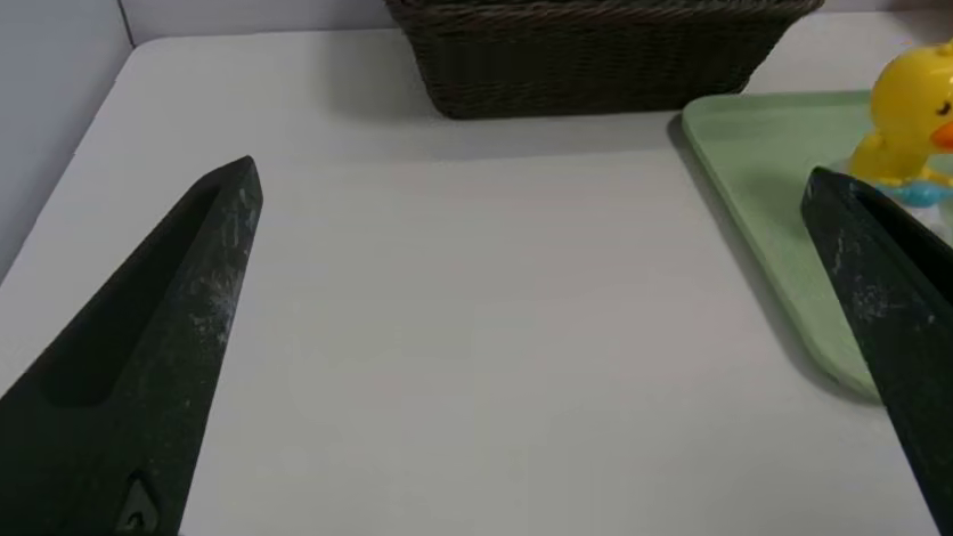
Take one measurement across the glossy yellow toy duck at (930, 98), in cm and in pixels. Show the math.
Actual span: about 7.8 cm
Edge pixels: (904, 184), (949, 39)
Span in the image = sqrt((949 - 904)^2 + (184 - 39)^2) = 152 px
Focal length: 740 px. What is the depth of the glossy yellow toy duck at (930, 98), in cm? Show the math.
Distance = focal length * actual span / span in the image = 740 * 7.8 / 152 = 38.0 cm
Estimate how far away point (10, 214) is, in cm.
45.7
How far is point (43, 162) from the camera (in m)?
0.498
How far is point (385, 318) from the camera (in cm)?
39.0
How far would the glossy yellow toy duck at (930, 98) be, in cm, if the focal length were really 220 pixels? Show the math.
Distance = focal length * actual span / span in the image = 220 * 7.8 / 152 = 11.3 cm
